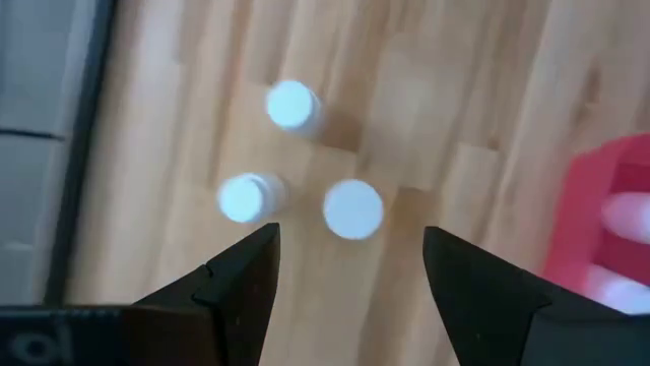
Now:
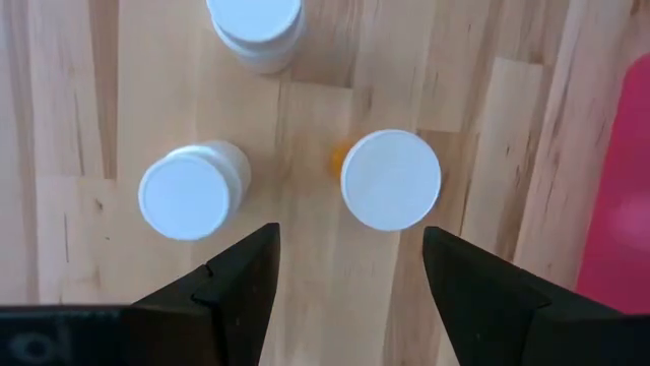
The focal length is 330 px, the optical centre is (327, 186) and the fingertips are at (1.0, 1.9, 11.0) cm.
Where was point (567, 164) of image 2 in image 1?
[519, 228]
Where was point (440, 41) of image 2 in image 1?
[418, 128]
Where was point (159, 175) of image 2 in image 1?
[231, 187]
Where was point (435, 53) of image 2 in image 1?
[414, 136]
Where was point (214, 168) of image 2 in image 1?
[257, 187]
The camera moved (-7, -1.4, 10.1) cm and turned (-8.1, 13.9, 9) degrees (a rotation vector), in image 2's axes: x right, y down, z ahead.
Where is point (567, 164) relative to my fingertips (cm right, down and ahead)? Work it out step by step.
In image 1: (519, 228)
Lens distortion: small
Without the rotation = (519, 228) rotated by (8.1, -13.9, -9) degrees = (424, 158)
Parallax in x = 424 - 567 = -143 px
Pixels from centre = 424 - 327 = 97 px
Depth = (focal length · move right - pixels from centre · move ahead) / parallax = (330 · (-7) - 97 · 10.1) / (-143) = (-2310 - 979.7) / (-143) = -3289.7 / (-143) = 23.0 cm
Right of the camera ≈ 16.9 cm
Down from the camera ≈ -1.6 cm
Offset = (right, down, depth) - fingertips = (16.9, -1.6, 23.0) - (1.0, 1.9, 11.0) = (15.9, -3.5, 12.0) cm
Is that point where the fingertips would close? no
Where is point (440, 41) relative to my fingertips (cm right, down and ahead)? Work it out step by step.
In image 1: (418, 128)
Lens distortion: small
Without the rotation = (418, 128) rotated by (8.1, -13.9, -9) degrees = (324, 74)
Parallax in x = 324 - 440 = -116 px
Pixels from centre = 324 - 327 = -3 px
Depth = (focal length · move right - pixels from centre · move ahead) / parallax = (330 · (-7) - (-3) · 10.1) / (-116) = (-2310 - (-30.3)) / (-116) = -2279.7 / (-116) = 19.7 cm
Right of the camera ≈ 6.8 cm
Down from the camera ≈ -8.8 cm
Offset = (right, down, depth) - fingertips = (6.8, -8.8, 19.7) - (1.0, 1.9, 11.0) = (5.8, -10.7, 8.7) cm
Is that point where the fingertips would close? no
